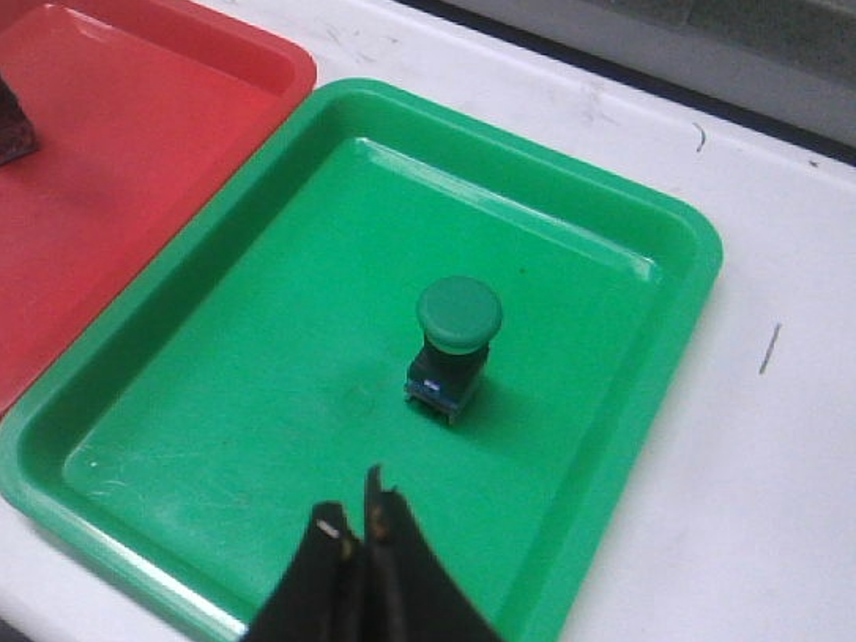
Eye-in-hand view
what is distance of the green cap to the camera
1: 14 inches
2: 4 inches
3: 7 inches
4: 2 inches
1
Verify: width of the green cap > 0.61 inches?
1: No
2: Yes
2
